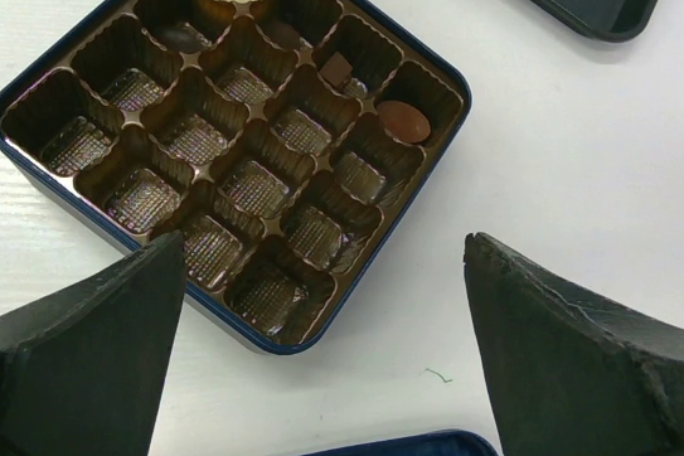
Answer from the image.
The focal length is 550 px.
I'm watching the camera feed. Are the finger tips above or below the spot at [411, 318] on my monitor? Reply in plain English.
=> The finger tips appear above the spot at [411, 318] in the photo.
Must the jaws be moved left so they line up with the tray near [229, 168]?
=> yes
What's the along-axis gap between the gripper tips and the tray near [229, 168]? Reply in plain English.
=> The gripper's remaining advance to be level with the tray near [229, 168] is 113 millimetres.
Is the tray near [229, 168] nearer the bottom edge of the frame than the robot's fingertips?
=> No.
